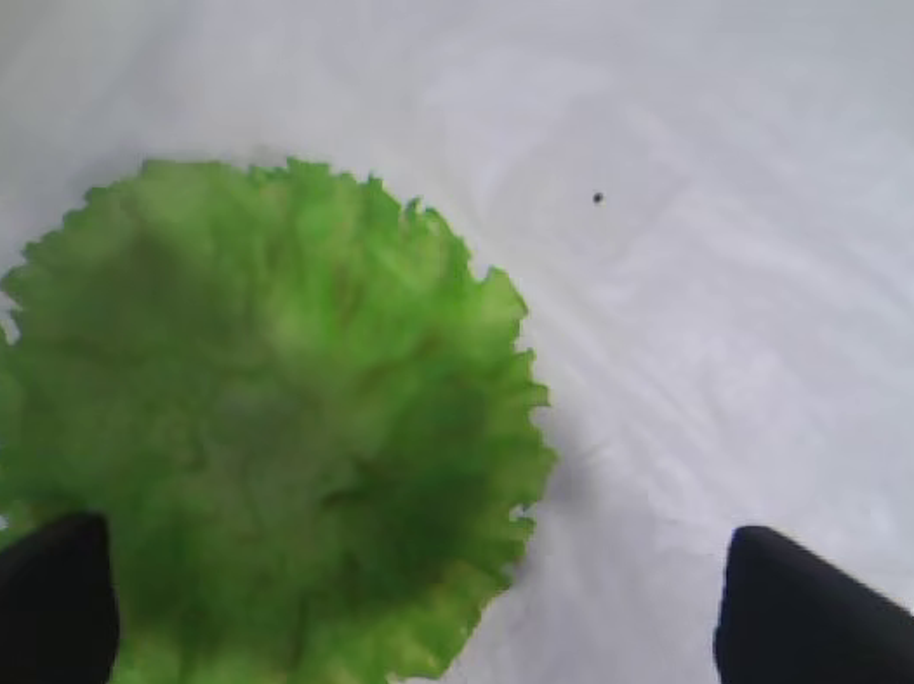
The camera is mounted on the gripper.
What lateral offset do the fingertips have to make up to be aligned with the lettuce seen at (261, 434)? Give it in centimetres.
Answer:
3 cm to the left, approximately.
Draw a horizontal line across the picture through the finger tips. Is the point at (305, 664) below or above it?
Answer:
In the picture, the point at (305, 664) is below the finger tips.
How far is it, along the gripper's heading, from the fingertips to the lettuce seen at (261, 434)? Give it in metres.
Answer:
Something like 0.05 m.
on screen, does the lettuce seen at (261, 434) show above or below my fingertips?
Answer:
In the shot, the lettuce seen at (261, 434) is above the fingertips.
